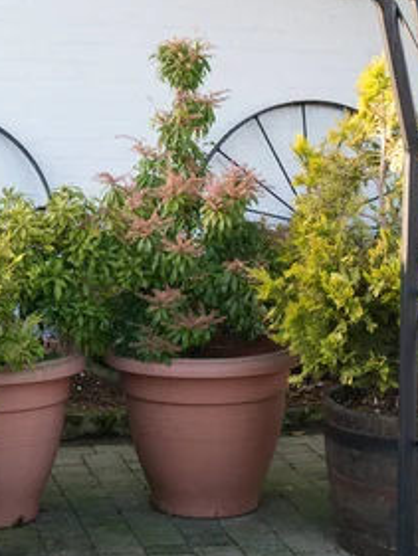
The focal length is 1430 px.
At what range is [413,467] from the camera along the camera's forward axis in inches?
177

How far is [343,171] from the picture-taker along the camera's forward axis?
504 centimetres

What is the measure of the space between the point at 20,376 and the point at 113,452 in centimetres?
144

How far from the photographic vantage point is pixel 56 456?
223 inches

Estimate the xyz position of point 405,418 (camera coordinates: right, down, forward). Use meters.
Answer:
(0.60, 0.43, 4.48)

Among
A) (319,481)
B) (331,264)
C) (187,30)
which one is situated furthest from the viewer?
(187,30)

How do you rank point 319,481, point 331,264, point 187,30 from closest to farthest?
point 331,264 < point 319,481 < point 187,30

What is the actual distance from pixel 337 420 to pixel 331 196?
778mm

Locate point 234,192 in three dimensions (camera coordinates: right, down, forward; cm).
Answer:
(9, -31, 523)

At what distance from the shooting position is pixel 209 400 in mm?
5198

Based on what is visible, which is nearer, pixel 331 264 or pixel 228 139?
pixel 331 264

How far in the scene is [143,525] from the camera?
17.5ft

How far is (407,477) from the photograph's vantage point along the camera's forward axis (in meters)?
4.50

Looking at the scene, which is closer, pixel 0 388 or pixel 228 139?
pixel 0 388

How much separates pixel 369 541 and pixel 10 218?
5.58 ft

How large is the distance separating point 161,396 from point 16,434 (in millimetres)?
547

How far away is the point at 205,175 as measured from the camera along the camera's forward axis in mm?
5394

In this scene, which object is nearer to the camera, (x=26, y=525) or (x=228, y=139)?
(x=26, y=525)

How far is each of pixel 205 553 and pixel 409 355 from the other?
1.12 metres

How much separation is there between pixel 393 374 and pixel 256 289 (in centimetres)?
62

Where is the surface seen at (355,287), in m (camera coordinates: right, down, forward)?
(0.49, 0.03, 4.80)

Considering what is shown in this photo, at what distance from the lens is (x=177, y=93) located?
5362 mm

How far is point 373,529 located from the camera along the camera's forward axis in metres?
4.95
